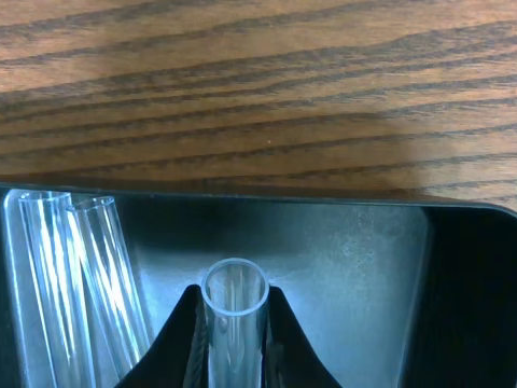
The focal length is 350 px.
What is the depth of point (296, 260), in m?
0.138
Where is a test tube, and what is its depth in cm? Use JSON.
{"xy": [55, 265], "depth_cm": 13.8}
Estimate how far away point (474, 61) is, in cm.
12.2
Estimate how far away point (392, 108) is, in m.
0.126
